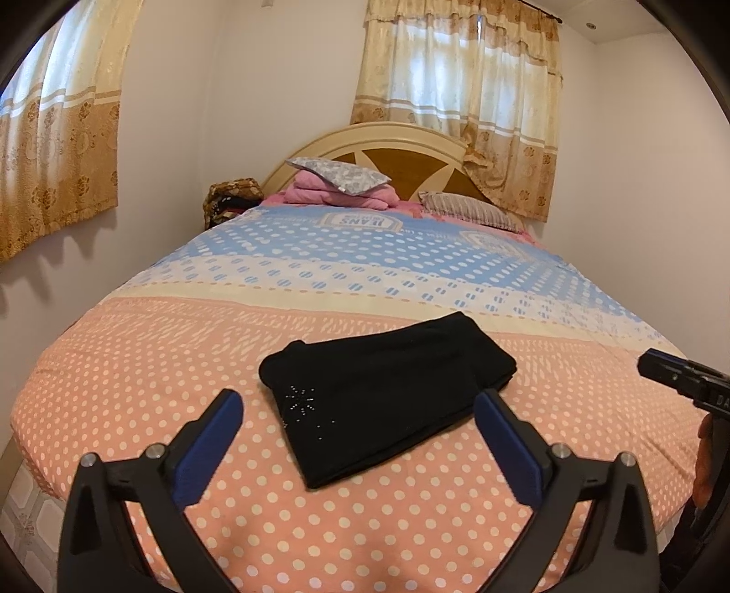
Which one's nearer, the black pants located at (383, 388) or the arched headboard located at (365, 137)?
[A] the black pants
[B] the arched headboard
[A] the black pants
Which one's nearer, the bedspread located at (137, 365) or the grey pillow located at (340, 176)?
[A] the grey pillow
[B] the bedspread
[B] the bedspread
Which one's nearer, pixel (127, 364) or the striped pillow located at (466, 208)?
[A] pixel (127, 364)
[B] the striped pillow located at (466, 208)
[A] pixel (127, 364)
